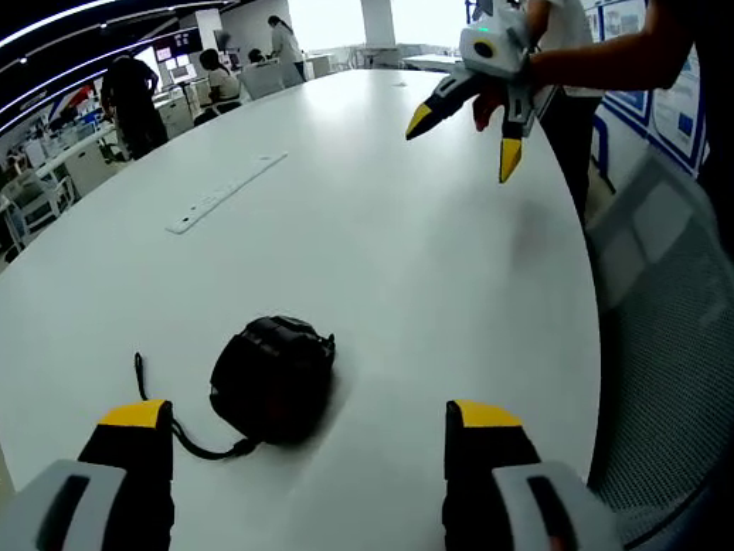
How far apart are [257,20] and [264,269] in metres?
6.84

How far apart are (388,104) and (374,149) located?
0.44 metres

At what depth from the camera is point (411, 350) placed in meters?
0.26

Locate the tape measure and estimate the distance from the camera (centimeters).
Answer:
(274, 377), 15.6 centimeters

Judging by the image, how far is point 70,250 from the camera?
0.38 meters

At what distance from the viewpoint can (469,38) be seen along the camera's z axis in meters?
0.23

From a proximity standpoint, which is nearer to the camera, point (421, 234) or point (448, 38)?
point (421, 234)

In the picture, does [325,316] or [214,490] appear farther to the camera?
[325,316]

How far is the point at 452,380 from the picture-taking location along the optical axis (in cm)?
23.3

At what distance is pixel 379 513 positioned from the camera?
15.9 cm

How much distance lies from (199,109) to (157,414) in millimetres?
4158

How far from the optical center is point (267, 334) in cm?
17.1

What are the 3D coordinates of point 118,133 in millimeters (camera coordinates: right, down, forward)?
(-2290, -1361, 1849)

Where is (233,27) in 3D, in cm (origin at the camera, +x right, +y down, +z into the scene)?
(-261.6, -538.3, 428.5)

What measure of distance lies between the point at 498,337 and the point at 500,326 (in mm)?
14

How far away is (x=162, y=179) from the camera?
562 millimetres

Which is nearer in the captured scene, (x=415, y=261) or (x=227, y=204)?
(x=415, y=261)

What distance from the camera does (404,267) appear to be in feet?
1.08
